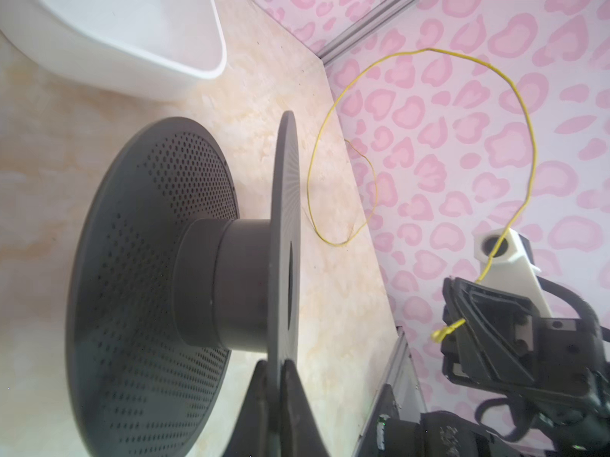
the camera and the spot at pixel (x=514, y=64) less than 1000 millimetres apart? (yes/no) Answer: Yes
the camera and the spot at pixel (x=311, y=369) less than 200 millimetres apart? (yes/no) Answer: No
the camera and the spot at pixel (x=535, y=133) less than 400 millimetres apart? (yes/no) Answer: No
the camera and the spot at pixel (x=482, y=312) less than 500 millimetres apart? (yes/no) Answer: Yes
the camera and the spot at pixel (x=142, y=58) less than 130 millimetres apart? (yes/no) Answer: No
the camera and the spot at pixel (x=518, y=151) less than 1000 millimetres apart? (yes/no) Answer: Yes
